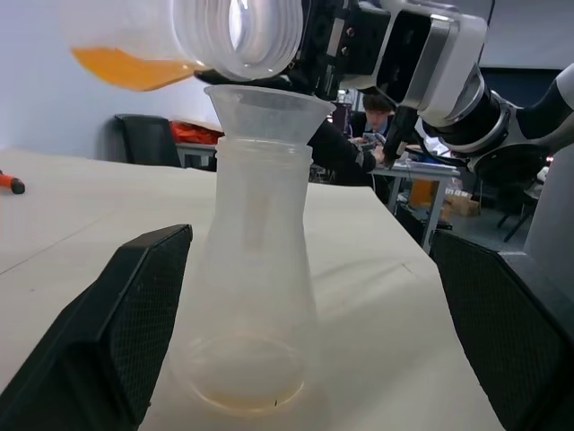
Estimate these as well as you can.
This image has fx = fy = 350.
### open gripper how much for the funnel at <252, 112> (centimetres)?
roughly 2.0 cm

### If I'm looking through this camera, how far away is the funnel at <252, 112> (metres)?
Approximately 0.131 m.

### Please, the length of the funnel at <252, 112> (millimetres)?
It's about 44 mm long.

